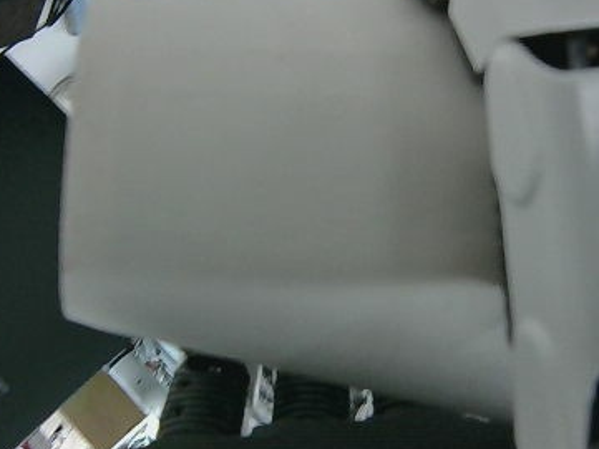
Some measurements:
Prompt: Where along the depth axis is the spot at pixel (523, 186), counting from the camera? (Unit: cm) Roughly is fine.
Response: In camera coordinates, the spot at pixel (523, 186) has a depth of 8cm.

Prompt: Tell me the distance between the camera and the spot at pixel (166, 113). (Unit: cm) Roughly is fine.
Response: The distance between the lens and the spot at pixel (166, 113) is 12cm.

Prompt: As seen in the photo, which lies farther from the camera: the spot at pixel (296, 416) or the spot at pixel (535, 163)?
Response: Of the spot at pixel (296, 416) and the spot at pixel (535, 163), the one sitting further away is the spot at pixel (296, 416).

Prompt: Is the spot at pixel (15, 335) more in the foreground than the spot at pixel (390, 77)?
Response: no

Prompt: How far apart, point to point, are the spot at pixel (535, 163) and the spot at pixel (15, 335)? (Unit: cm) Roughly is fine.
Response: The vector from the spot at pixel (535, 163) to the spot at pixel (15, 335) has a length of 68cm.

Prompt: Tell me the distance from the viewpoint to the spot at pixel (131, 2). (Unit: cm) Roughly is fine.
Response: The photo places the spot at pixel (131, 2) at a depth of 13cm.

